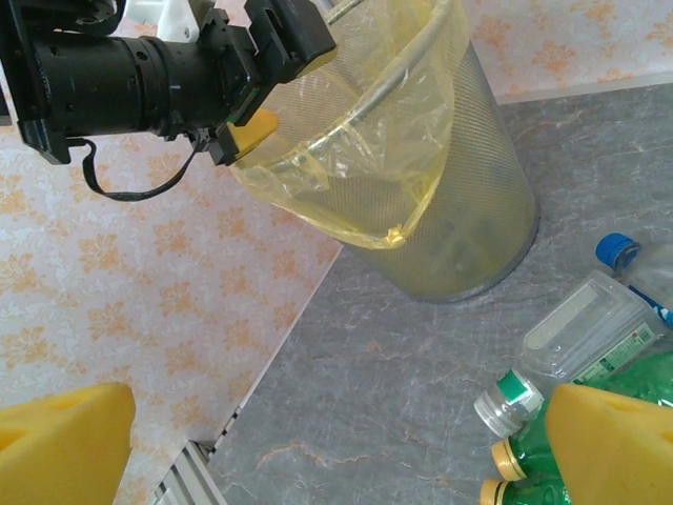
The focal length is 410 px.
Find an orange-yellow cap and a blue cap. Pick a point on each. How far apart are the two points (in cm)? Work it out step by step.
Orange-yellow cap: at (508, 465), depth ≈ 32.1 cm
Blue cap: at (608, 249), depth ≈ 37.2 cm
Difference across the image ≈ 20.3 cm
Depth difference = 37.2 - 32.1 = 5.1 cm
Straight-line distance = √(difference across the image² + depth difference²) = √(20.3² + 5.1²) = 20.9 cm
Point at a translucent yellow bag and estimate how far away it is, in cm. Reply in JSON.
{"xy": [353, 160], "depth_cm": 29.5}
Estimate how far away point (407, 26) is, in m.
0.441
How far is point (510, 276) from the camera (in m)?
0.465
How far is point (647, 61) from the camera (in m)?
0.512
